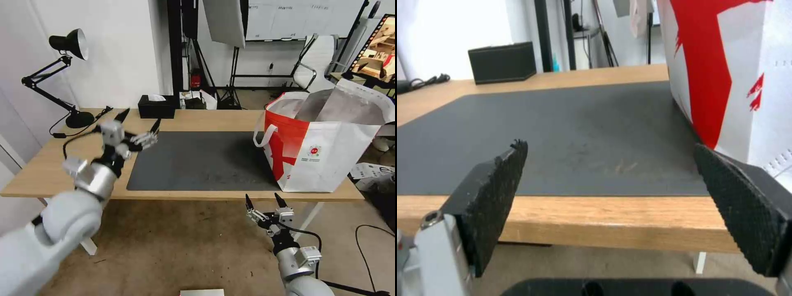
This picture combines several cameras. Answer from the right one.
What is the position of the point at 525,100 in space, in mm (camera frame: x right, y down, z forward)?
(-184, -91, 526)

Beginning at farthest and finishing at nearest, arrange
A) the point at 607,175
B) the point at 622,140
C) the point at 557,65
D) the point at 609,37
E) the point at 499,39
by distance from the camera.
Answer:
the point at 609,37 → the point at 557,65 → the point at 499,39 → the point at 622,140 → the point at 607,175

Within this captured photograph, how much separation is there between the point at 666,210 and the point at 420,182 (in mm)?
321

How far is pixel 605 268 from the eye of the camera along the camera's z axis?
3.395ft

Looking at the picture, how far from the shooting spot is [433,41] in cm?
86.3

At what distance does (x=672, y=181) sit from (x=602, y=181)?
0.082 metres

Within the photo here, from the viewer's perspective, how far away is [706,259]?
3.389 feet

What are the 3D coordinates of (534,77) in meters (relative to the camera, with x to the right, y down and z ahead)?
(-0.237, -0.201, 0.773)

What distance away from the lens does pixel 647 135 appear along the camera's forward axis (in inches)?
12.71

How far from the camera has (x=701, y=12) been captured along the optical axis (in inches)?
7.97

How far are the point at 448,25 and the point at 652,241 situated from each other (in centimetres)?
103.2

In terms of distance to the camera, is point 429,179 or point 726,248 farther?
point 429,179

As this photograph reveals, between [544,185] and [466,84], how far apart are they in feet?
2.482

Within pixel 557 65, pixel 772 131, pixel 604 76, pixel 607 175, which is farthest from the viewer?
pixel 557 65

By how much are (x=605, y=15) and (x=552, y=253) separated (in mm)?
2507

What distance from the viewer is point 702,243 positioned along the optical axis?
0.198m

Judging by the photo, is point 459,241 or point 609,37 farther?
point 609,37

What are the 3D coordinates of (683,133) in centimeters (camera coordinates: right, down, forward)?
(13.9, -1.6, 31.8)

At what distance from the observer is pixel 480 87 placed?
723 millimetres

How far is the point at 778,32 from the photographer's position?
0.162m

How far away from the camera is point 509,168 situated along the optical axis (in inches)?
4.23

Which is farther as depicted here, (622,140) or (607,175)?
(622,140)

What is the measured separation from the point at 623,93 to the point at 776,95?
345 mm
